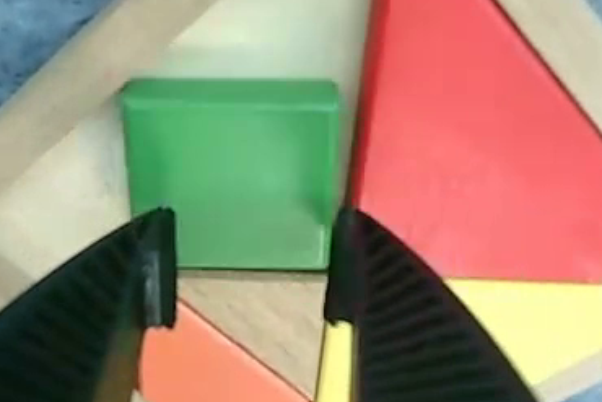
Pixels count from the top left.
Q1. In a mirror-image copy of this photo, is the green square to the left or right of the red triangle?
A1. right

Q2. Tap the green square on its right side, camera view. Does the green square end up closer or farther, relative to the red triangle?
A2. farther

